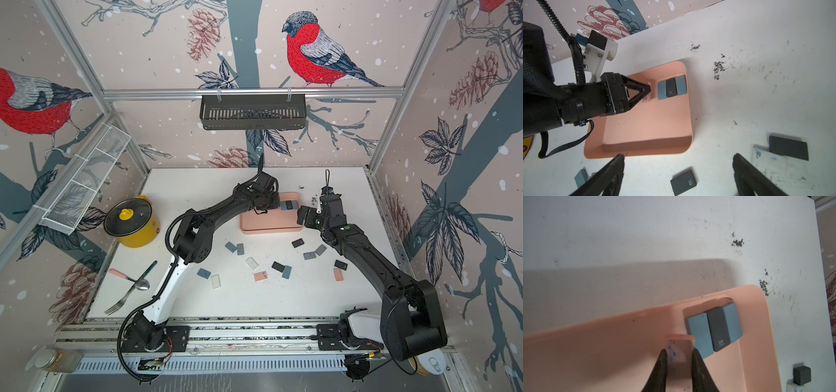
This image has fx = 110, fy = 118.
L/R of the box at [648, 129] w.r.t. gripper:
left
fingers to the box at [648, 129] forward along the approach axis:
14.7 cm
